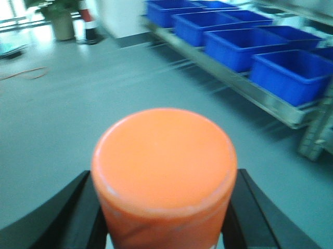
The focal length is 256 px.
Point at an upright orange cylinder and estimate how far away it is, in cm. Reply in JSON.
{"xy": [164, 166], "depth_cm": 8.9}
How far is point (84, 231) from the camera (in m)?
0.089
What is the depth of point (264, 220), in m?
0.086
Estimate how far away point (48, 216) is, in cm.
8.6
